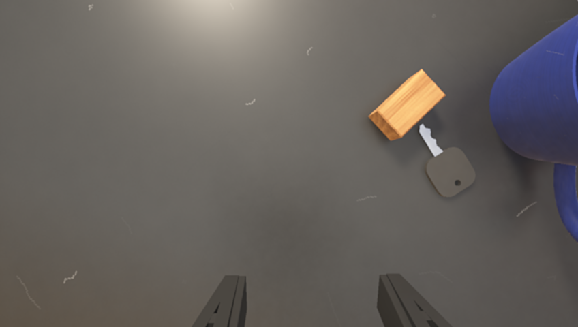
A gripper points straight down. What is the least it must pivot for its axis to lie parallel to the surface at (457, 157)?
90°.
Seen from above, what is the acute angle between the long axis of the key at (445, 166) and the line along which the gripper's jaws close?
59°.
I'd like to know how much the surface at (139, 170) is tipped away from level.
0°.
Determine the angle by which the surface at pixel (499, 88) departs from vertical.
9°.
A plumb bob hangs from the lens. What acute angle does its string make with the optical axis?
3°.
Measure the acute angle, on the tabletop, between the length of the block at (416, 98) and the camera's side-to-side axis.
43°.
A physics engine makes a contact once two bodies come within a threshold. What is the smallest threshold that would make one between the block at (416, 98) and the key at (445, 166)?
0.005 m.
